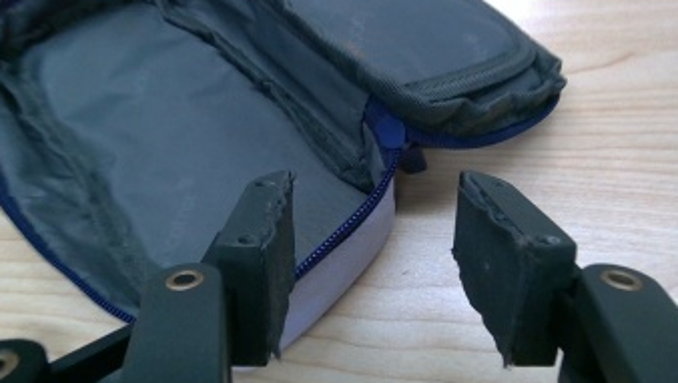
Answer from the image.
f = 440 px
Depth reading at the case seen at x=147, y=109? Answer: Approx. 211 mm.
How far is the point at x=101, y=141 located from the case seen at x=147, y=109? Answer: Approx. 26 mm.
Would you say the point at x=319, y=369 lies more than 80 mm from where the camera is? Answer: Yes.
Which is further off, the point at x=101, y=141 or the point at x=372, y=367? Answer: The point at x=101, y=141.
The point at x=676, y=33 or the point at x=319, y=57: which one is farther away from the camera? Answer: The point at x=676, y=33.
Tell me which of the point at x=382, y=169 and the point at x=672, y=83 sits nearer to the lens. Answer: The point at x=382, y=169.
